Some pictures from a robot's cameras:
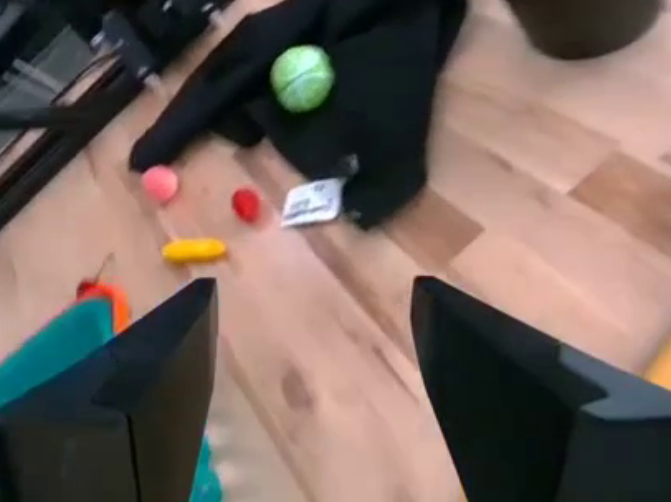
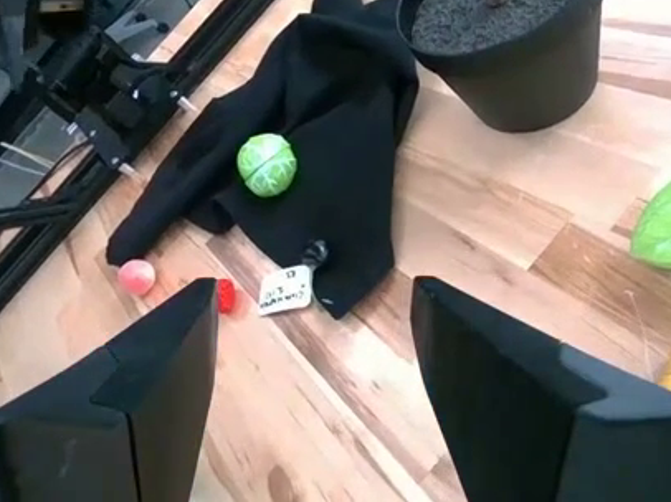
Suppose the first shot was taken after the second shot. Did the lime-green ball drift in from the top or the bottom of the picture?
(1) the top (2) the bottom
(2)
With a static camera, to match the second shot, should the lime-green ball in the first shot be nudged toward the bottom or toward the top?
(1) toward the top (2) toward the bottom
(2)
